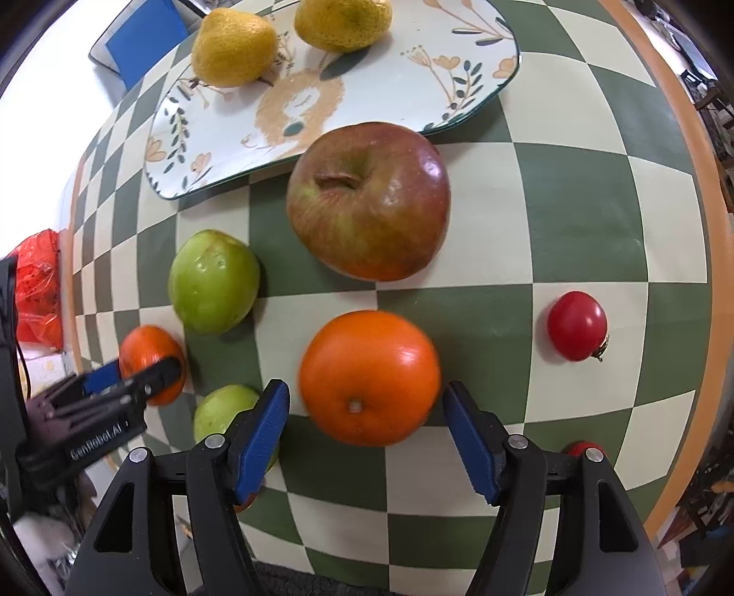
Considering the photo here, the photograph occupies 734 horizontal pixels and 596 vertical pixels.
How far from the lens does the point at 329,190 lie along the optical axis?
0.091m

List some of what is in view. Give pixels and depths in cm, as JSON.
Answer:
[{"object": "desk", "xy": [587, 193], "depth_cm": 10.6}]

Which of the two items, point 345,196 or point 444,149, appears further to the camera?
point 444,149

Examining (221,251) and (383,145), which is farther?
(221,251)

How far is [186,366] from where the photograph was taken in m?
0.201

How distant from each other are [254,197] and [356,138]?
0.335 feet

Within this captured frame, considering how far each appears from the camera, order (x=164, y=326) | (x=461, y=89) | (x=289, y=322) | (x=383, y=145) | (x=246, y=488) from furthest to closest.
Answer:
(x=164, y=326)
(x=289, y=322)
(x=461, y=89)
(x=383, y=145)
(x=246, y=488)

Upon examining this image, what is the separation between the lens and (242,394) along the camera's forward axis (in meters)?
0.153

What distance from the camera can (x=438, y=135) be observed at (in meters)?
0.127

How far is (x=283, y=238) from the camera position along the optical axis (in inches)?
6.29

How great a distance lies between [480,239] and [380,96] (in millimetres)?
97

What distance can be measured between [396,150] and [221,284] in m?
0.103

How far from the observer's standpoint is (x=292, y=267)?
160mm

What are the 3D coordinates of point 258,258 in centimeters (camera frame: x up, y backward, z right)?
(3.3, -16.6, -6.6)

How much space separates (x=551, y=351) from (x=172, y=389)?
24.3 centimetres

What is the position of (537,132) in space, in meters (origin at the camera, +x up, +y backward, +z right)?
(0.098, -0.110, 0.095)

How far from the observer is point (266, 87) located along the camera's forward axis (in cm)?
14.5

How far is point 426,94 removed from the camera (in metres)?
0.116
